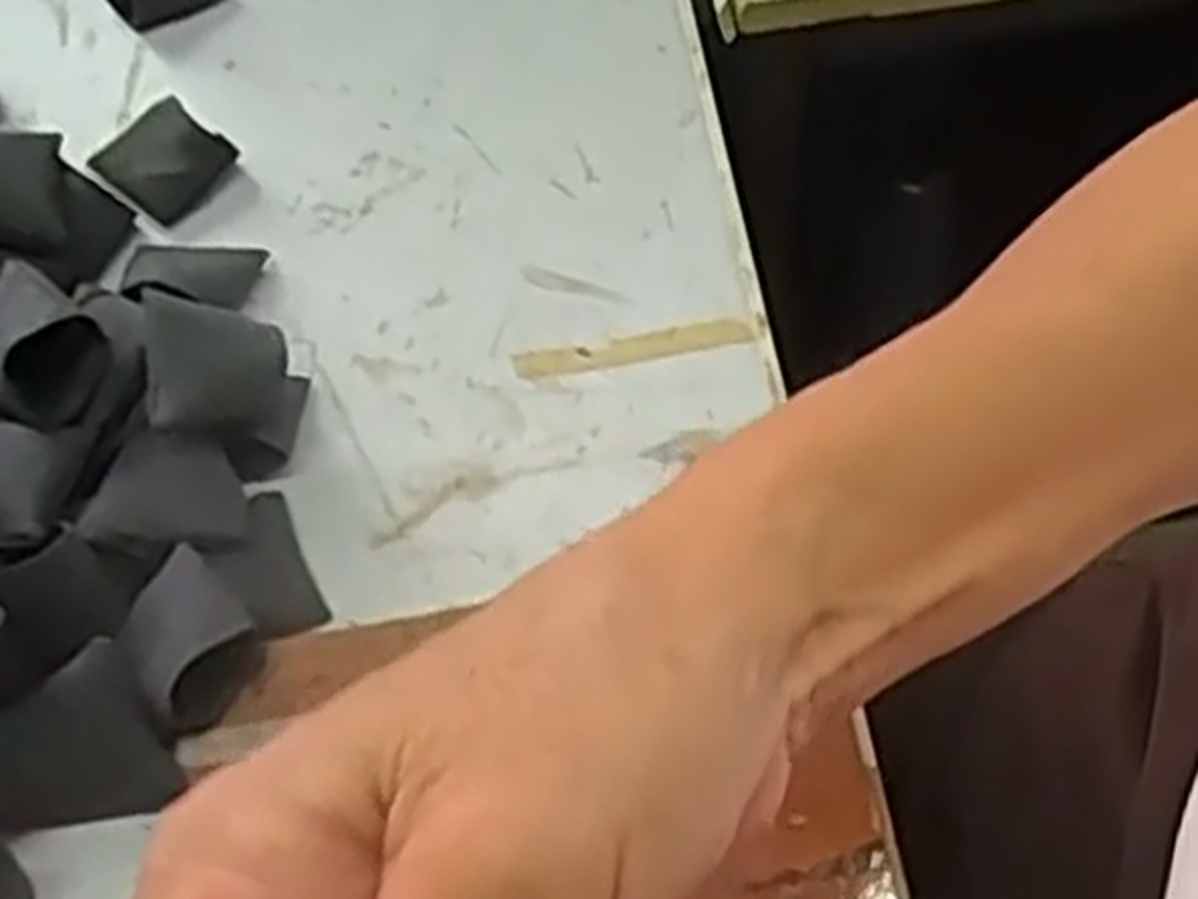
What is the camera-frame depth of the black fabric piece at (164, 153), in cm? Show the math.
Opposite edges: (126, 127), (208, 194)
Actual size across the line of sight ≈ 3.5 cm
Size in the image = √((208 − 126)² + (194 − 127)²) = 106 px
Focal length ≈ 1480 px
Distance = focal length × actual size ÷ size in the image = 1480 × 3.5 ÷ 106 = 48.9 cm
